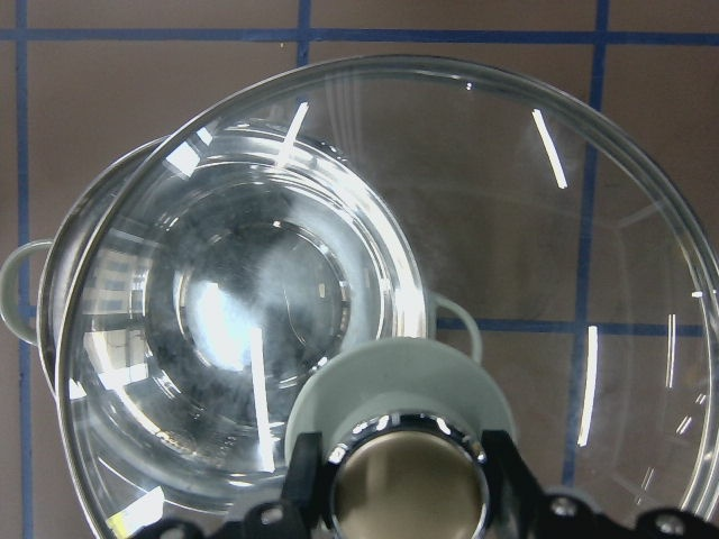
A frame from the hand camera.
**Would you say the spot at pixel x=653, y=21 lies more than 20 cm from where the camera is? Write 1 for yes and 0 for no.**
1

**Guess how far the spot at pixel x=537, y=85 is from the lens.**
18.6 cm

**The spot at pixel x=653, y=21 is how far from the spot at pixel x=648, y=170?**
29.5 cm

